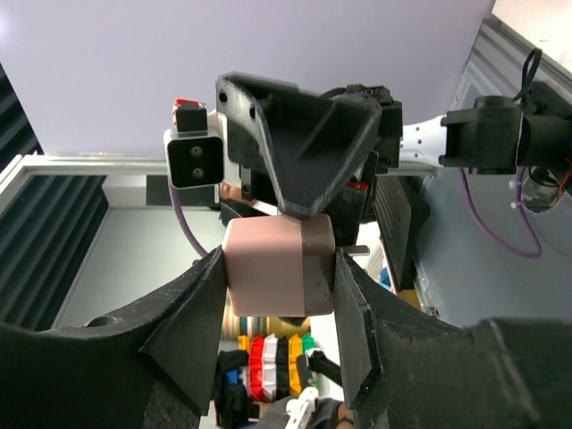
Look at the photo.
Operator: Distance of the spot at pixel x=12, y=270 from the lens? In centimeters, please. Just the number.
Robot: 225.5
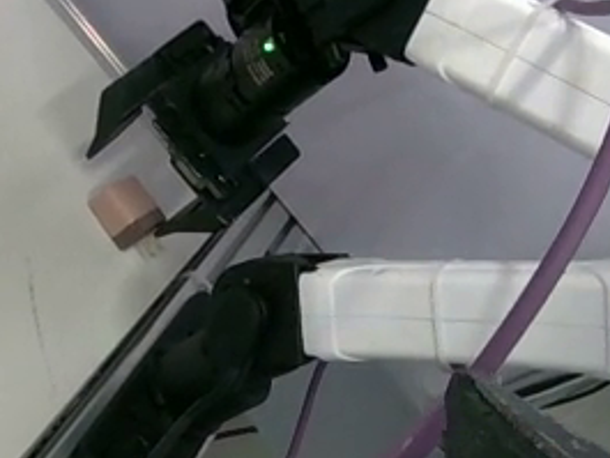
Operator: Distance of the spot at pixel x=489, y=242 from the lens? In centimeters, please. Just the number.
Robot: 82.7
